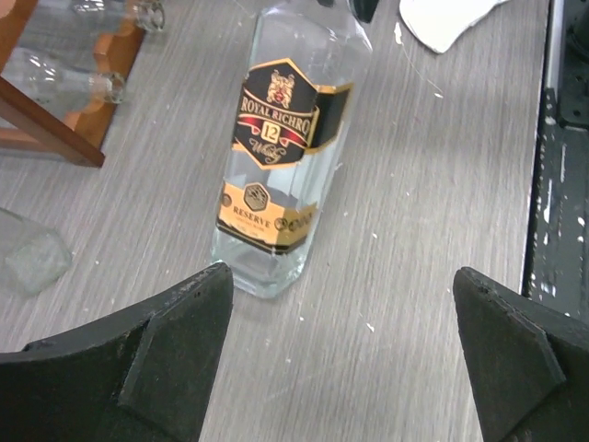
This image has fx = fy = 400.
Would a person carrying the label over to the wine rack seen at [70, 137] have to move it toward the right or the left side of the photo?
left
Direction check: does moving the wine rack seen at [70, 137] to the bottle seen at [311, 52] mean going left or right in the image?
right
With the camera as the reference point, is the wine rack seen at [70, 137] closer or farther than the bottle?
farther
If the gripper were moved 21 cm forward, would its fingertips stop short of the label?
no
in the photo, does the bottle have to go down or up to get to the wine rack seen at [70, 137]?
down
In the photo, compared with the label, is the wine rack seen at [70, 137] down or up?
up
